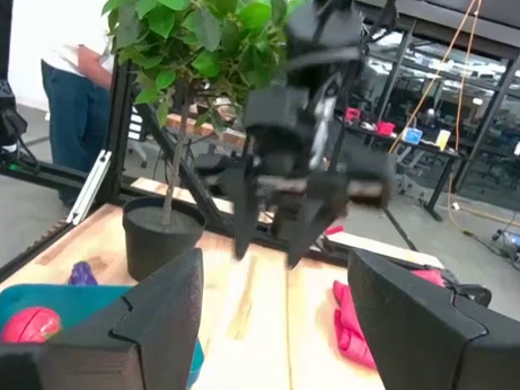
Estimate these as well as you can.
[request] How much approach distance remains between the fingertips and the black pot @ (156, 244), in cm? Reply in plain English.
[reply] Around 33.9 cm forward.
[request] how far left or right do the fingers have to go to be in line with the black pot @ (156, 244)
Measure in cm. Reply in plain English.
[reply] 13.4 cm left to line up with the black pot @ (156, 244).
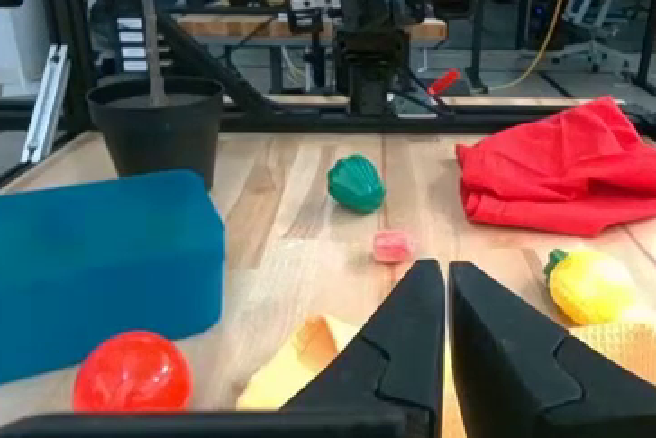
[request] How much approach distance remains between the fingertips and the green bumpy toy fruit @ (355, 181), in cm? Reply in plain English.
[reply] Around 39.3 cm forward.
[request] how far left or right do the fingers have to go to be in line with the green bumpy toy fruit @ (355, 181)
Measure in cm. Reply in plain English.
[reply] 5.1 cm left to line up with the green bumpy toy fruit @ (355, 181).
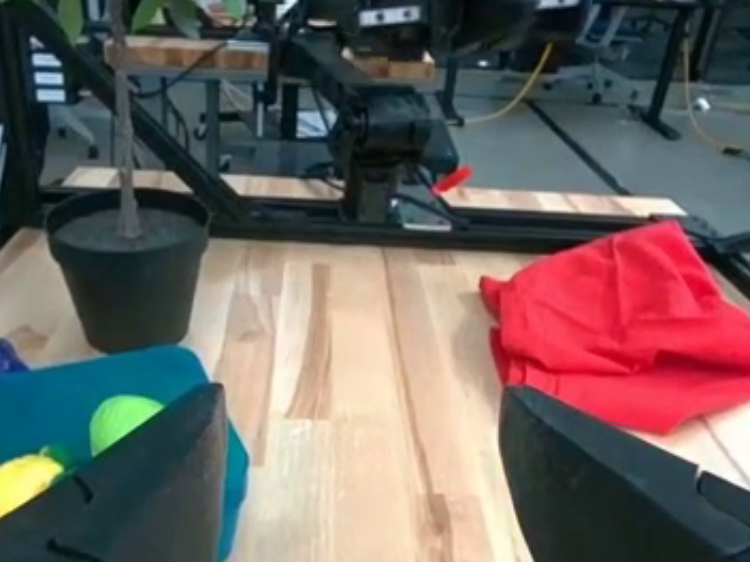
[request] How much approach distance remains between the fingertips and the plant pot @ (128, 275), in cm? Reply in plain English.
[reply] Around 35.4 cm forward.
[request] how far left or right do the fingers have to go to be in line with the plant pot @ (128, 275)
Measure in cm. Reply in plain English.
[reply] 13.7 cm left to line up with the plant pot @ (128, 275).
